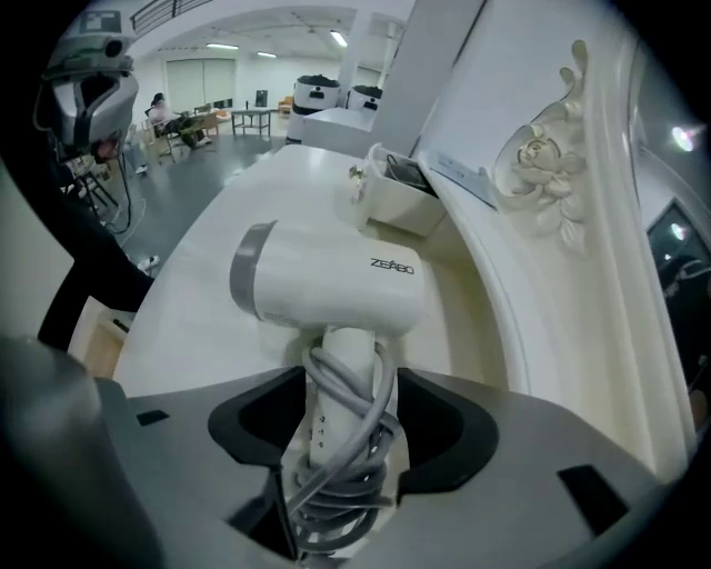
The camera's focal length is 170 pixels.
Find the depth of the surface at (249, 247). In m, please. Estimated at 0.084 m.
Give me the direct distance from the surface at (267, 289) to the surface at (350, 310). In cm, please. My estimate is 4.9 cm.
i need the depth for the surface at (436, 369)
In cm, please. The depth is 15.0 cm.
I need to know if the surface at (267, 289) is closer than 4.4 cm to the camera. no
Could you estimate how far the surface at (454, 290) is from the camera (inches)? Roughly 8.3 in.
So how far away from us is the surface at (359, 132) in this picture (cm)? It's roughly 68.8 cm from the lens.
